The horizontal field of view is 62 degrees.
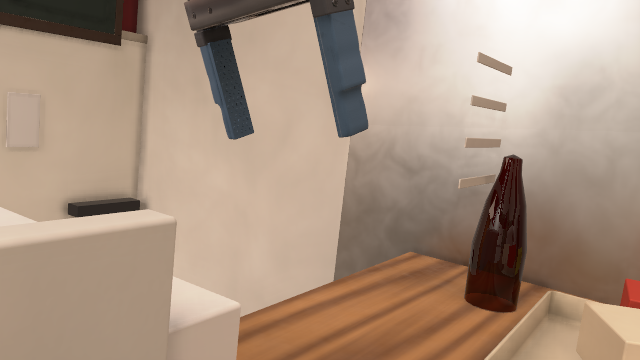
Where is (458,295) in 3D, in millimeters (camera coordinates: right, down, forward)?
(194, 162, 741)

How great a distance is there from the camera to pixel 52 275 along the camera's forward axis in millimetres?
135

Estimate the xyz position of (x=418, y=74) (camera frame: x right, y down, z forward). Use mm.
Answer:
(175, -187, 939)

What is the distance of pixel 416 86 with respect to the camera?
94.2cm

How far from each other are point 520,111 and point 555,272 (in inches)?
10.19

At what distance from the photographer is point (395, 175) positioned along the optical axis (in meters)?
0.975

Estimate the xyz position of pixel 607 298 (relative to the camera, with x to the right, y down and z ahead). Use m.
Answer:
(0.428, 0.176, 0.788)

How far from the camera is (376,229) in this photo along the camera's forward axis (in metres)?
1.003

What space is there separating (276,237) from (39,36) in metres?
0.973

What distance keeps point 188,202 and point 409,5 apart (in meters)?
1.208

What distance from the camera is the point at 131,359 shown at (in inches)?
6.31

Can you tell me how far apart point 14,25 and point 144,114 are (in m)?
0.536

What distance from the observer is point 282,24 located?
1617 millimetres

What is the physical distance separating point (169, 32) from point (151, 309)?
1.899 m

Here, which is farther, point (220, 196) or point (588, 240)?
point (220, 196)

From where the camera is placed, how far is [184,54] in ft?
6.130

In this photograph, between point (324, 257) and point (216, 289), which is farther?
point (216, 289)

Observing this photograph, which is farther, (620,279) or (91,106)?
(91,106)

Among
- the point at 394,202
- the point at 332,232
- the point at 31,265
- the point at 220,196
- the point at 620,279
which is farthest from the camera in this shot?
the point at 220,196

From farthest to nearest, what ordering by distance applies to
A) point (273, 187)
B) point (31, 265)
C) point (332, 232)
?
point (273, 187) > point (332, 232) > point (31, 265)

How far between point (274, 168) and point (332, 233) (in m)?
0.286

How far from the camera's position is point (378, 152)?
3.255 ft

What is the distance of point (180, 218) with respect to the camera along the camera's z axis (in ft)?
6.314
